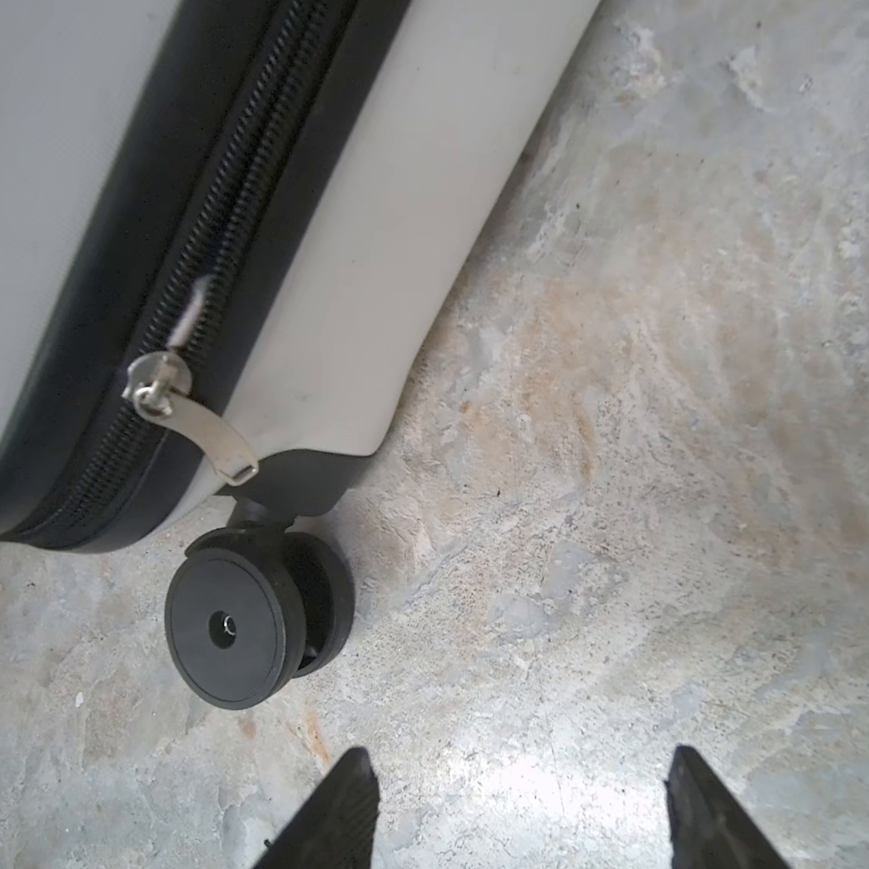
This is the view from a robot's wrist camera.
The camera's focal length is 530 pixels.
From the wrist camera's view, on which side of the gripper, left or right, could another object sit while sharing the wheel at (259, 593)'s side?

left

Would someone who claims the wheel lies right of the image centre be mistaken?

yes

Suppose a fan blew on the luggage from the side that faces away from the centre of the picture. Which way would it get pushed, right or left?

right

If the gripper needs to reach the luggage, does it go right or left from the camera's viewpoint?

left

In the OpenGL convention, where the camera looks down the negative z axis, which object has the more negative z value, the luggage or the wheel?

the wheel

